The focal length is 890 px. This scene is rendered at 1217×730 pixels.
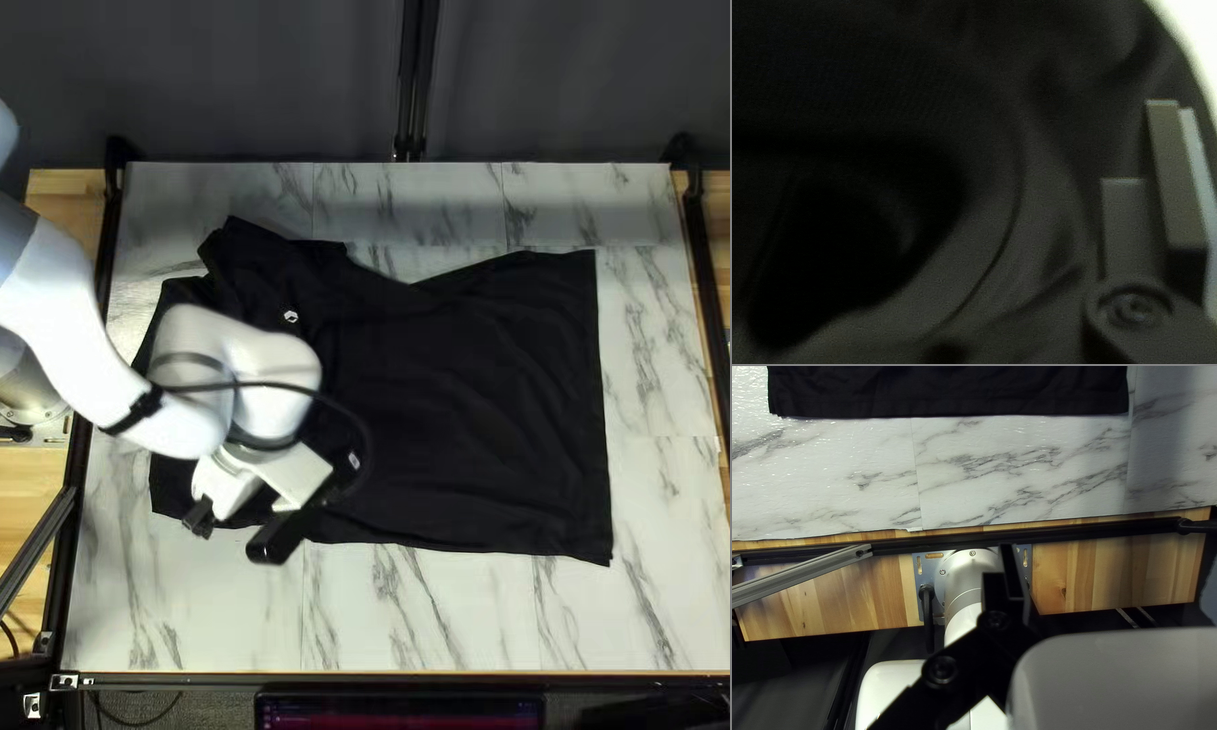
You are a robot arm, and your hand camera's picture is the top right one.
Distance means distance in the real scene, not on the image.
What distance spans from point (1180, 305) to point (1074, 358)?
13mm

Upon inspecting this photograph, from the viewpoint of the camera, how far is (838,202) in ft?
0.69

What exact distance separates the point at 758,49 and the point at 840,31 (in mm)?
16

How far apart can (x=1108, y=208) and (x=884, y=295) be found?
0.10m

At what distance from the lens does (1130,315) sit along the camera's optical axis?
3.97 inches

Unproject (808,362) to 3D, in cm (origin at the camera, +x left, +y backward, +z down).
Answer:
(4.3, -24.4, 4.7)

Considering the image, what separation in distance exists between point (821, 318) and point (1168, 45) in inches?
4.32

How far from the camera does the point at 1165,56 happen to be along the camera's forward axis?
0.23 metres

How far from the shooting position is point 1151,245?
0.12 meters

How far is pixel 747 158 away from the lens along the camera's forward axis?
20.2cm

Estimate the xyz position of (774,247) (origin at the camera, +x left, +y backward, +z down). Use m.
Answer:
(0.047, -0.218, 0.015)

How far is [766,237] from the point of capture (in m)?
0.22

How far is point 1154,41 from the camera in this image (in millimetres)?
221

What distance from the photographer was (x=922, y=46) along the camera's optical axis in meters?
0.19

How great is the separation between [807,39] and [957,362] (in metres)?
0.12

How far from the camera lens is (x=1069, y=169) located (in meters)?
0.23

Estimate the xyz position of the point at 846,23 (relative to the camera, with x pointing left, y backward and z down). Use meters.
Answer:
(0.026, -0.184, -0.032)

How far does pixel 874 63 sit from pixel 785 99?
0.02 m
